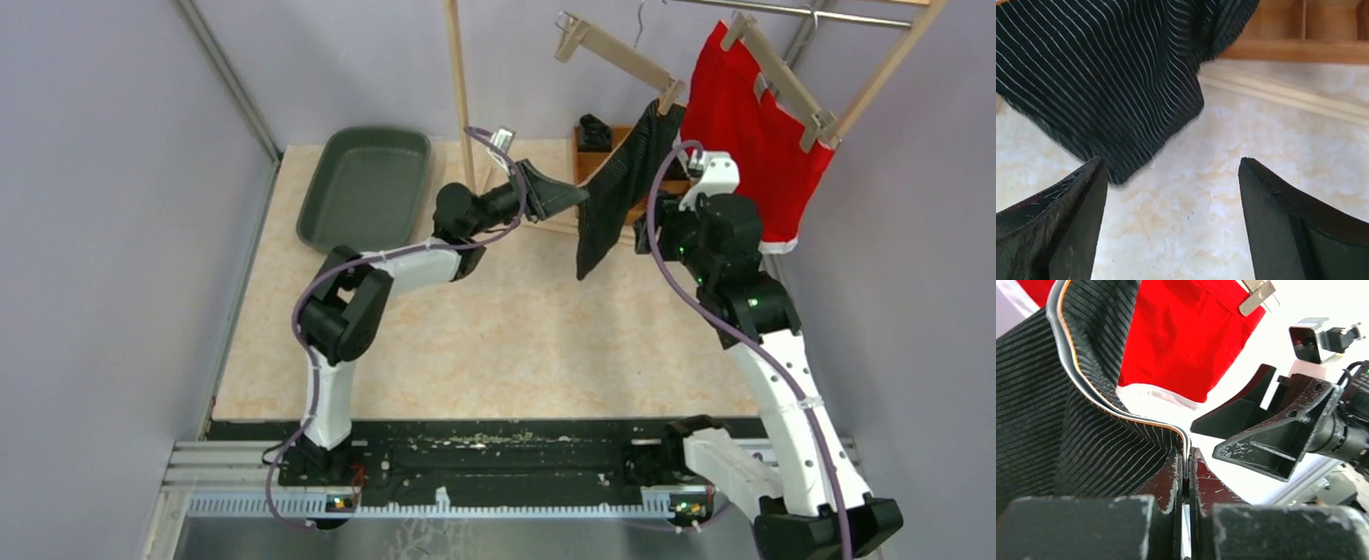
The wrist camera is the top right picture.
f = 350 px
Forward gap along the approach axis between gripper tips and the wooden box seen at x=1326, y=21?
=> 325 mm
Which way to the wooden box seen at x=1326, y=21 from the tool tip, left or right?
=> right
